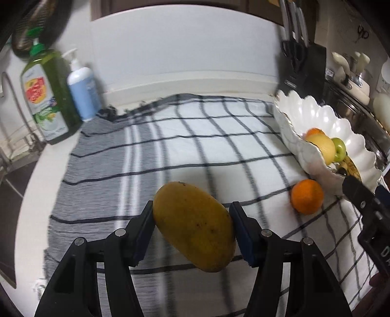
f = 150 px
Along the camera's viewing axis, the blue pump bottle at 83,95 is 9.3 inches out.
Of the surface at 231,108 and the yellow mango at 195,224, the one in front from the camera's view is the yellow mango at 195,224.
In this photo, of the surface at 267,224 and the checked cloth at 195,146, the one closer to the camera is the surface at 267,224.
